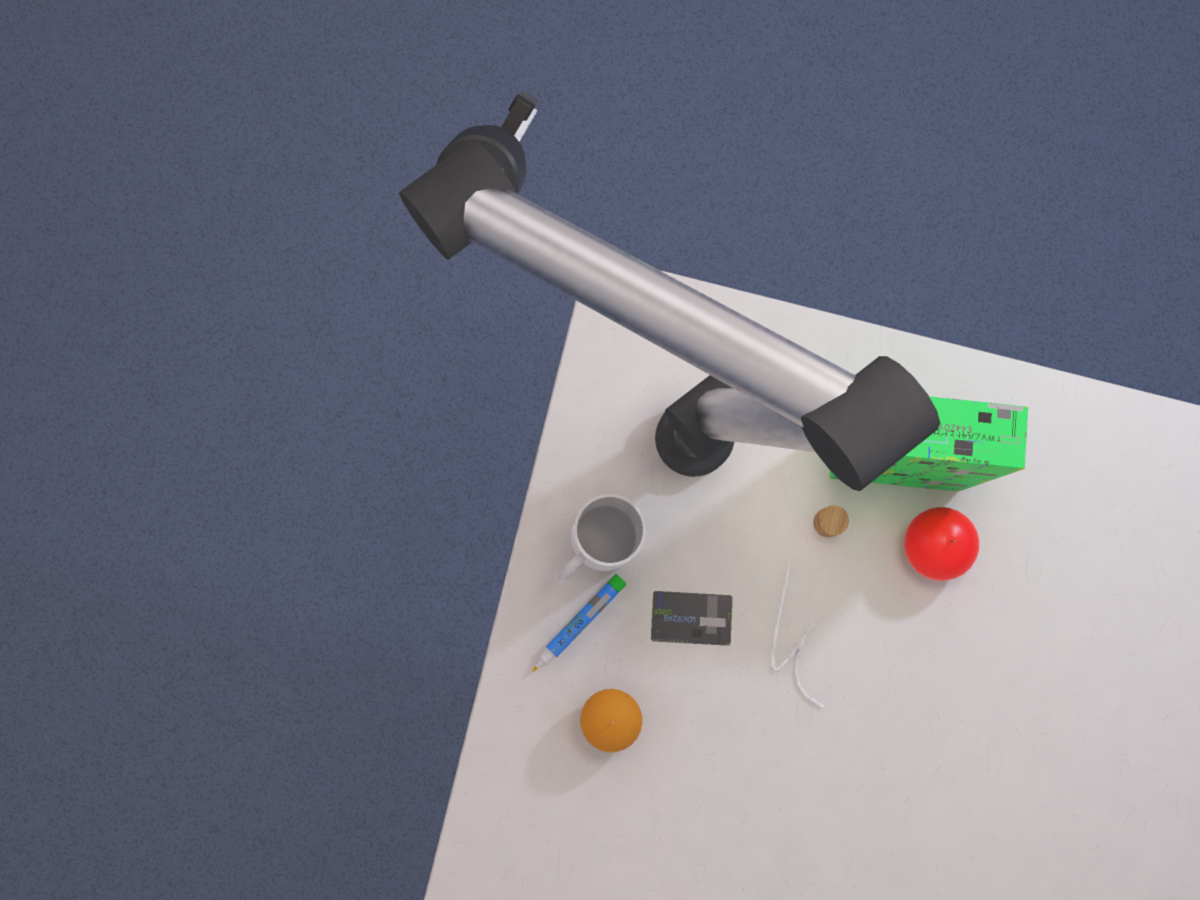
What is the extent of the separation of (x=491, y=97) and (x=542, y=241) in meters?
1.574

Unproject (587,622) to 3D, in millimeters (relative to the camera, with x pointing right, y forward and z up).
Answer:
(-13, 1517, -183)

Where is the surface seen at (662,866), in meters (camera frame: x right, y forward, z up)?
(0.066, 1.502, -0.437)

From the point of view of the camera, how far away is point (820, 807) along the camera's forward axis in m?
1.517

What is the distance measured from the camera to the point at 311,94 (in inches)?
99.38

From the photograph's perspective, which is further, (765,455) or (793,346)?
(765,455)

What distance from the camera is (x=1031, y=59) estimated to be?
2595 millimetres

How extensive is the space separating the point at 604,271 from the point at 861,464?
0.765 feet

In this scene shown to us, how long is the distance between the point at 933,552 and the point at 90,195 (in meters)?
1.673

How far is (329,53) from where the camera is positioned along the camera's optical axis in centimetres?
253.6

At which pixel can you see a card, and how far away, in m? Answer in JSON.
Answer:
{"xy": [691, 618], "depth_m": 1.536}

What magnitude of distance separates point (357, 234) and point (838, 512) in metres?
1.263

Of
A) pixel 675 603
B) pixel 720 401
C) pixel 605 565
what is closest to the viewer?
pixel 720 401

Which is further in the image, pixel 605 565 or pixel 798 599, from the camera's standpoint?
pixel 798 599

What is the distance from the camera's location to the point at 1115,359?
99.58 inches

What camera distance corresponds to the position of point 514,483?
8.043 ft

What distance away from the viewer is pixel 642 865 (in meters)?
1.501

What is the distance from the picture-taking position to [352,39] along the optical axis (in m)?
2.541
